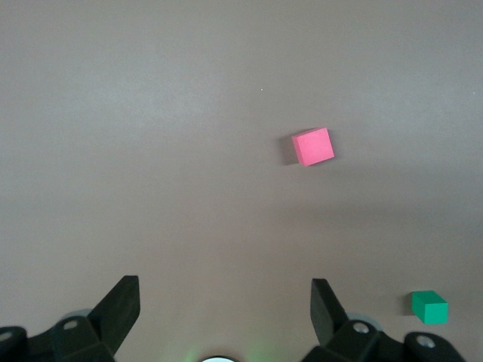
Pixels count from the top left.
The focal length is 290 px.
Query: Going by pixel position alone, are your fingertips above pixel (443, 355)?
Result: Yes.
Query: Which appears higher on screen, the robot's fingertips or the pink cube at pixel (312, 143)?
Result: In the 2D image, the pink cube at pixel (312, 143) appears higher than the robot's fingertips.
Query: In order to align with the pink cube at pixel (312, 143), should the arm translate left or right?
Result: To grasp the pink cube at pixel (312, 143), the jaws have to slide right.
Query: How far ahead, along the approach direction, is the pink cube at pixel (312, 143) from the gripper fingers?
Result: Measured along the approach axis, the fingertips are short of the pink cube at pixel (312, 143) by 40.9cm.
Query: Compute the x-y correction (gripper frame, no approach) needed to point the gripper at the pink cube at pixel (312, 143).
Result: To line the gripper up with the pink cube at pixel (312, 143) in its own frame, it should move 14.2cm right and 10.5cm up.
